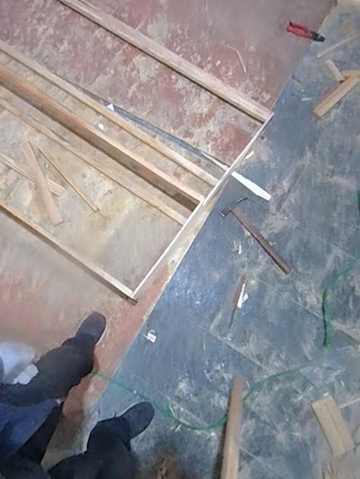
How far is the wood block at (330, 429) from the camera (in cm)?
124.3
